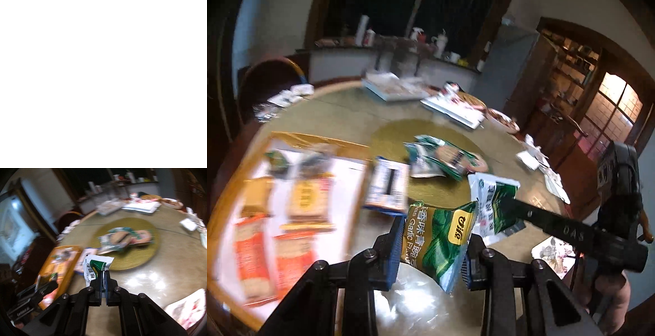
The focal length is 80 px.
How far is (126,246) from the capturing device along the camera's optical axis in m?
0.260

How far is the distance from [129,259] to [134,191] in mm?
1538

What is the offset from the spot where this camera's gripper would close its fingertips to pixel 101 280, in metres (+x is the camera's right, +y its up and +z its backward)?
(-0.003, 0.000, 0.025)

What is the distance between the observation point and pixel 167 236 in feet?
0.848

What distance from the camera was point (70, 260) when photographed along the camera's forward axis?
35.0cm

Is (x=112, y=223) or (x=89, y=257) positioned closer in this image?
(x=89, y=257)

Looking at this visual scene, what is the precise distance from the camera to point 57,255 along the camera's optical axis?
39.0 cm

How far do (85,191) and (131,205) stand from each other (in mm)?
1250

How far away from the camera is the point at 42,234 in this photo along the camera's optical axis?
1.169 meters

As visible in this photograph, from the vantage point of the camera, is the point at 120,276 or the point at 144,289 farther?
the point at 120,276

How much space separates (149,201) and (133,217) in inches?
9.27

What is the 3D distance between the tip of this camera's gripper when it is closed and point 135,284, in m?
0.145

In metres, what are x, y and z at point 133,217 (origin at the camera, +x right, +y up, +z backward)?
(0.175, 0.204, -0.403)

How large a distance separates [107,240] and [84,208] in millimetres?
1458

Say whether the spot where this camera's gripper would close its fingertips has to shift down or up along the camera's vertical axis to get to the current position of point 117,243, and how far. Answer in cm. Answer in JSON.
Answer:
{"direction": "up", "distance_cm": 7.0}

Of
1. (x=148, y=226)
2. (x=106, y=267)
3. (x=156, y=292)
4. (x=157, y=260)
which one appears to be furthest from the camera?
(x=148, y=226)

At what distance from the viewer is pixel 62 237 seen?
693 millimetres

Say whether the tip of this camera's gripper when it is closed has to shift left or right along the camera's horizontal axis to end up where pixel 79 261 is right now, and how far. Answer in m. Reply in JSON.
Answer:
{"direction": "left", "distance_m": 0.096}

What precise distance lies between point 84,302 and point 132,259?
0.751ft

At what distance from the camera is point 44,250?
1.147m

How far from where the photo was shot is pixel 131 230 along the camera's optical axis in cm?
33.6

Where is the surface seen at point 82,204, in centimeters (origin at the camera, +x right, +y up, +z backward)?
(-41.5, 97.8, -134.0)

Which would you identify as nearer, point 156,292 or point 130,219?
point 156,292

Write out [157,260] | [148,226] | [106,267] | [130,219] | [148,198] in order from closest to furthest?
1. [106,267]
2. [157,260]
3. [148,226]
4. [130,219]
5. [148,198]

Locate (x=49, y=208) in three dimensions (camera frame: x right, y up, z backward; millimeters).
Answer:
(-1193, 1000, -1250)

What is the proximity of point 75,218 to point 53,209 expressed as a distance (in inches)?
22.68

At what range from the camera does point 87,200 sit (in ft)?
4.266
